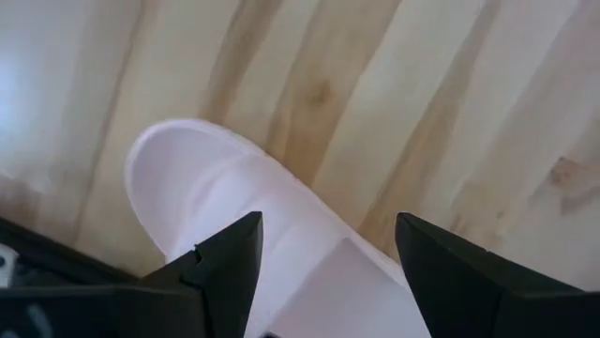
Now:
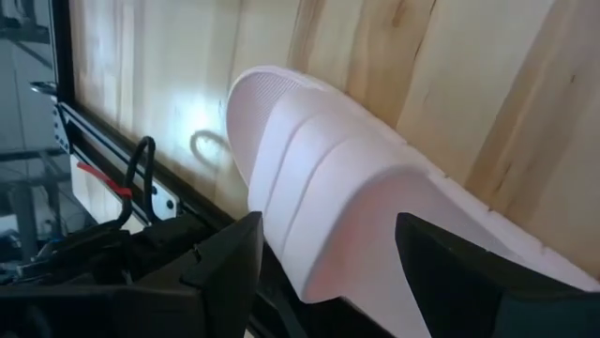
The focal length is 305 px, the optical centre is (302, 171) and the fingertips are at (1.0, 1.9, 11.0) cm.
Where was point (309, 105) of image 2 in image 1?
[254, 179]
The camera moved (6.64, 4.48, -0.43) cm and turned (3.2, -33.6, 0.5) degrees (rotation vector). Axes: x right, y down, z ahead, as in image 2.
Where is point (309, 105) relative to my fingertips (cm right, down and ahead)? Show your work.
Match in image 1: (254, 179)
Lens distortion: small
With the camera's turn undone = (254, 179) rotated by (-3.2, 33.6, -0.5) degrees = (442, 198)
Disparity in x = 442 − 309 = 133 px
Pixels from centre = 442 − 302 = 140 px
Depth = (focal length × move right − pixels from centre × move ahead) / disparity = (305 × 6.64 − 140 × (-0.43)) / 133 = (2025.2 − (-60.2)) / 133 = 2085.4 / 133 = 15.7 cm
Right of the camera = (x − centre x) × depth / focal length = (309 − 302) × 15.7 / 305 = 0.4 cm
Down from the camera = (y − centre y) × depth / focal length = (105 − 171) × 15.7 / 305 = -3.4 cm
From the fingertips = (right, down, depth) − fingertips = (0.4, -3.4, 15.7) − (1.0, 1.9, 11.0) = (-0.6, -5.3, 4.7) cm
Between the fingers? no
